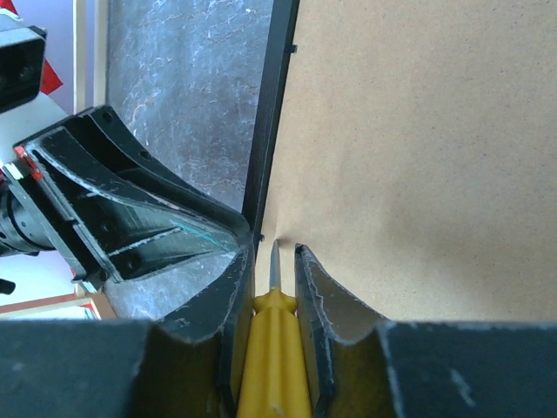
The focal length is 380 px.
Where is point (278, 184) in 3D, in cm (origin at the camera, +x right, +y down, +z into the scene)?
(0.0, -1.5, 22.8)

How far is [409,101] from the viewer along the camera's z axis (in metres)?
0.157

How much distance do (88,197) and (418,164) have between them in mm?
180

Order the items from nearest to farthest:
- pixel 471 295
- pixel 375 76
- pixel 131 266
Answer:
pixel 471 295 < pixel 375 76 < pixel 131 266

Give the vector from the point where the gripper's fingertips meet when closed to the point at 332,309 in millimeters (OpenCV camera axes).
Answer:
(13, 5, -67)

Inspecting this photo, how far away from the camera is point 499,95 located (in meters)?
0.130

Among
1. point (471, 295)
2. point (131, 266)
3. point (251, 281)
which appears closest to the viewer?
point (251, 281)

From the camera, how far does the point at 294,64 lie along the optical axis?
0.212 m

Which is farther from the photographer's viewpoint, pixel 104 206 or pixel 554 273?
pixel 104 206

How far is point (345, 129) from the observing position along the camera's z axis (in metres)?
0.185

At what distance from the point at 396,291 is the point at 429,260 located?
22 millimetres

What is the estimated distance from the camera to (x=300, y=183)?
0.212m

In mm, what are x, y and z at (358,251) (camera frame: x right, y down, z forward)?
(39, 20, 183)

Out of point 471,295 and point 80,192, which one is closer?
point 471,295

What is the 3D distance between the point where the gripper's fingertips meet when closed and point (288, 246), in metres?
0.074

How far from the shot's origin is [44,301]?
62.5 cm

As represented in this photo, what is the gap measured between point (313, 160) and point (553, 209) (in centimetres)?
11.2

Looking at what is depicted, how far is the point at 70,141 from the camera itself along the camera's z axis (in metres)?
0.209

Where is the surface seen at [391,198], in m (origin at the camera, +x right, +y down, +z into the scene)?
(0.050, -0.005, 0.166)

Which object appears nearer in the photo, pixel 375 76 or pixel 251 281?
pixel 251 281

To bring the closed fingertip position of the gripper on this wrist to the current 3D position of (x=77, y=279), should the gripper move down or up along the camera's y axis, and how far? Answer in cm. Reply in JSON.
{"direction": "down", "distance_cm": 2.6}

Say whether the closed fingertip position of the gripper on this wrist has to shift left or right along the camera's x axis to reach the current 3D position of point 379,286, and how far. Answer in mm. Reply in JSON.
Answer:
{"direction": "right", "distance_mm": 48}

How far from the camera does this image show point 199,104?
0.343 metres

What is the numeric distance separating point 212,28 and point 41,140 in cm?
18.1

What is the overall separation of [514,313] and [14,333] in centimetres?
14.5

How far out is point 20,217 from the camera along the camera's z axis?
0.235m

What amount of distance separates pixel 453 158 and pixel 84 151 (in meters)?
0.190
